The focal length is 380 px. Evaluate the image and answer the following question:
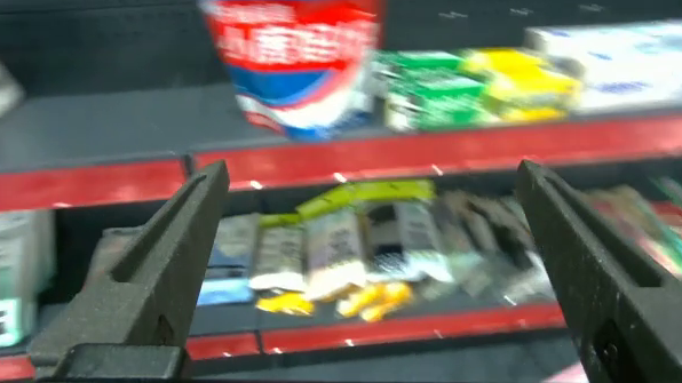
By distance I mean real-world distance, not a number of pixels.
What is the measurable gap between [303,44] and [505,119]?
21.6cm

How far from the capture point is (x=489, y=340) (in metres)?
1.01

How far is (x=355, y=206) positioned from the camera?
2.483 feet

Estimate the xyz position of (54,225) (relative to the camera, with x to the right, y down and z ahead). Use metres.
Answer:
(-0.598, 0.072, 0.789)

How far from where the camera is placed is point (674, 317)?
0.07m

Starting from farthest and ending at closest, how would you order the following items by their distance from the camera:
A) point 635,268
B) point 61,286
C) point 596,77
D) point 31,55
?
1. point 61,286
2. point 31,55
3. point 596,77
4. point 635,268

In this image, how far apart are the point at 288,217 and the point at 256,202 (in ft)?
0.25

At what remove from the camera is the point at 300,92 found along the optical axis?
1.116 ft

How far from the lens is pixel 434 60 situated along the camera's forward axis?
40.3 centimetres

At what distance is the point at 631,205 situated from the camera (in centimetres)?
86.0

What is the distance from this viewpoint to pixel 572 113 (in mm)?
399

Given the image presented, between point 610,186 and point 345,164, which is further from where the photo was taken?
point 610,186

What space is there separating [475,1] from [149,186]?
535 millimetres

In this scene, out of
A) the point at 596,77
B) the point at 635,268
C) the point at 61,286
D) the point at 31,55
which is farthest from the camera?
the point at 61,286

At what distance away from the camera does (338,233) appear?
28.22 inches

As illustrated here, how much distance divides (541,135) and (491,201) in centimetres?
45.2

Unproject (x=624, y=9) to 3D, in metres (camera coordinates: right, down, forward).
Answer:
(0.461, -0.296, 0.609)

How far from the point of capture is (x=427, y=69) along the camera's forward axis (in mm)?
401

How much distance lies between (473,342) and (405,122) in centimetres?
84.0

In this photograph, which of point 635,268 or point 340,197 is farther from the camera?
point 340,197

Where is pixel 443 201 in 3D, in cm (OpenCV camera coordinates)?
(21.4, 2.1, 79.1)

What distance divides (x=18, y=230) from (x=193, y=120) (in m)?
0.54

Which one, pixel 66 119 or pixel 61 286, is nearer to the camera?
pixel 66 119
